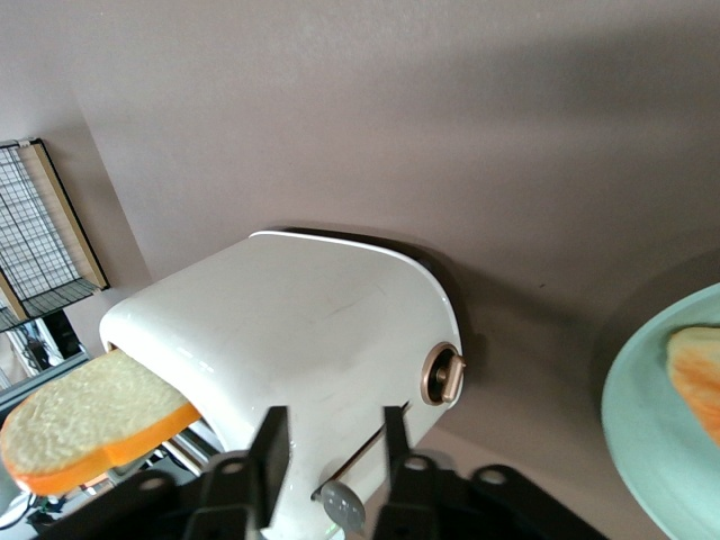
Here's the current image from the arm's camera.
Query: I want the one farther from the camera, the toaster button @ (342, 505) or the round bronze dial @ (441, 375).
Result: The round bronze dial is deeper.
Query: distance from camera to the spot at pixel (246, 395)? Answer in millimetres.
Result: 198 mm.
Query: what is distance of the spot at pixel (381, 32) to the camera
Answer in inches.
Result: It's 9.7 in away.
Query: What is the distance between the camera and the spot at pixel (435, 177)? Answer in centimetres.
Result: Its depth is about 26.2 cm.
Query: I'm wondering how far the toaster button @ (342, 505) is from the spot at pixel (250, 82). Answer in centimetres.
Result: Somewhere around 30.2 cm.
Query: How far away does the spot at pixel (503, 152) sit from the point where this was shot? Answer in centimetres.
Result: Looks like 22.8 cm.
